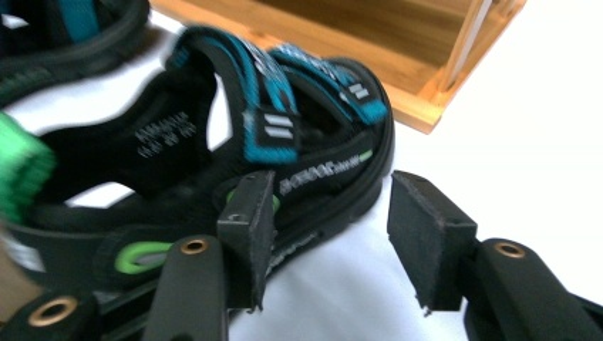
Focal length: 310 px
**Quick one: the surface at (x=248, y=58) or the surface at (x=359, y=56), which is farther out from the camera?**
The surface at (x=359, y=56)

**Quick one: the surface at (x=313, y=189) or the surface at (x=87, y=39), which is farther out from the camera?**
The surface at (x=87, y=39)

**Quick one: the surface at (x=50, y=272) or the surface at (x=384, y=247), which is farther out from the camera?**
The surface at (x=384, y=247)

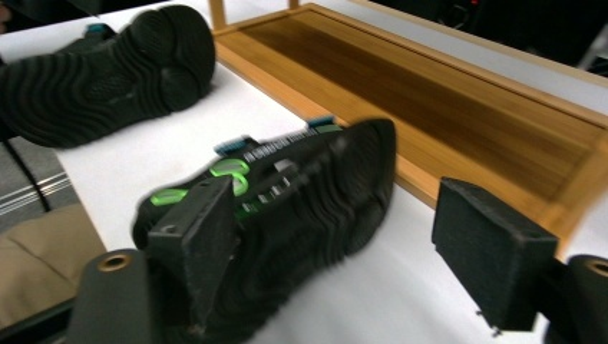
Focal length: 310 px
**Quick one: the surface at (x=210, y=70) or the surface at (x=458, y=212), which is farther out from the camera?**
The surface at (x=210, y=70)

**Quick one: the surface at (x=131, y=301) or the surface at (x=496, y=105), which is farther out from the camera?**
The surface at (x=496, y=105)

**Quick one: the surface at (x=356, y=248) or the surface at (x=496, y=278), which is farther out from the camera?**
The surface at (x=356, y=248)

